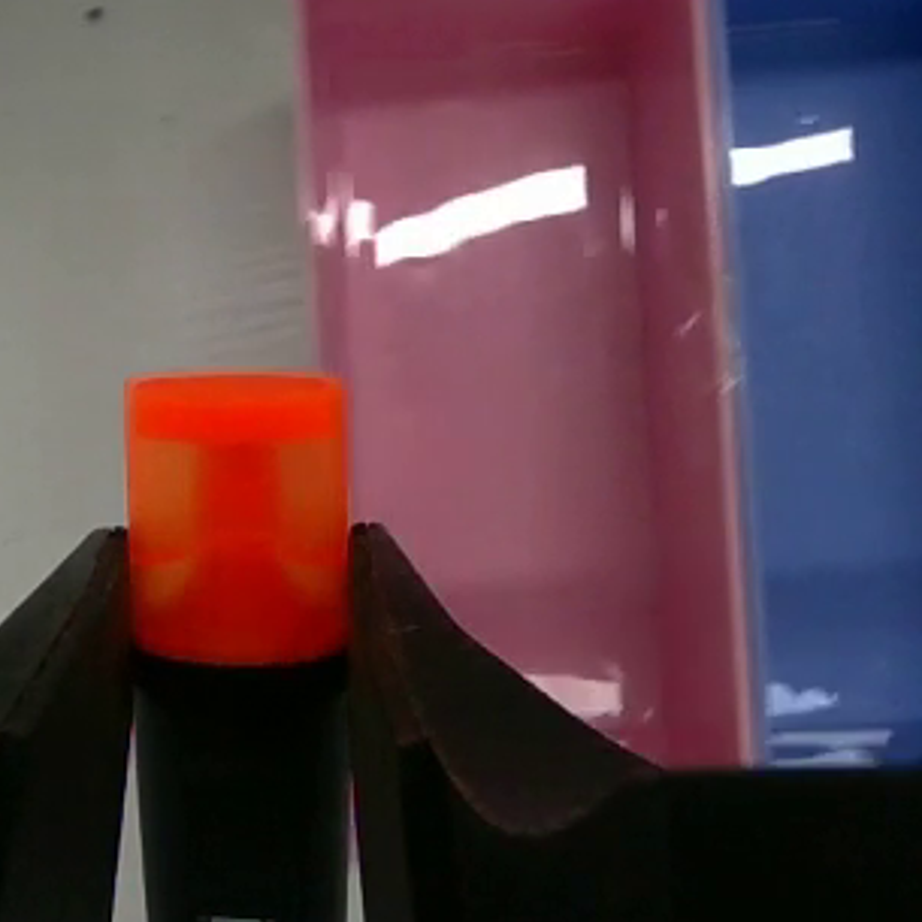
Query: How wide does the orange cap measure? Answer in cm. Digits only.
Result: 2.5
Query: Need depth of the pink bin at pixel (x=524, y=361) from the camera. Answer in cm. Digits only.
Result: 27.7
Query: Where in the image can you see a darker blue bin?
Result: (x=917, y=331)
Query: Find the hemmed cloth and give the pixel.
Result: not in frame
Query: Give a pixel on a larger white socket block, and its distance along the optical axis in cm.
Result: no larger white socket block in this image
